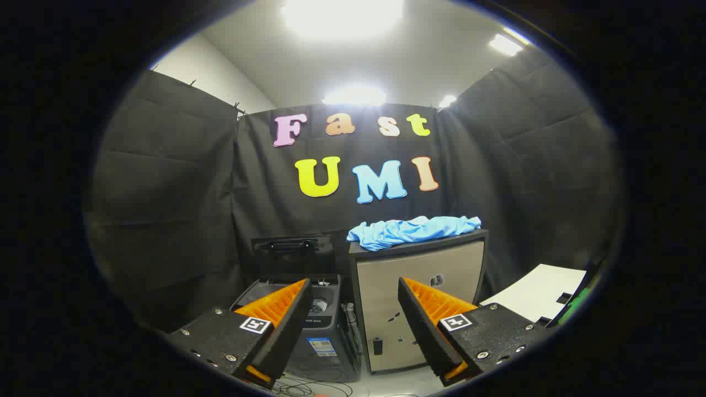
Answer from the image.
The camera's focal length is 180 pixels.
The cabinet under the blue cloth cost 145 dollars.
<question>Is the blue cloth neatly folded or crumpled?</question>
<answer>The blue cloth is crumpled.</answer>
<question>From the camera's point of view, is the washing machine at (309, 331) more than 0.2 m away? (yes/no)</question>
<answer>yes</answer>
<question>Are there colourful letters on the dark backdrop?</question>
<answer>Yes, there are.</answer>
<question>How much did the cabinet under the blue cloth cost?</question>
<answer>145 dollars</answer>
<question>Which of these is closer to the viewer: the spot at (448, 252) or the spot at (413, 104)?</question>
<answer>the spot at (448, 252)</answer>
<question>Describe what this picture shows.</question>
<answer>A wide-angle view past two gripper fingers shows a space hung with black cloth and colourful letters, with a blue cloth on a cabinet and a dark appliance beside it.</answer>
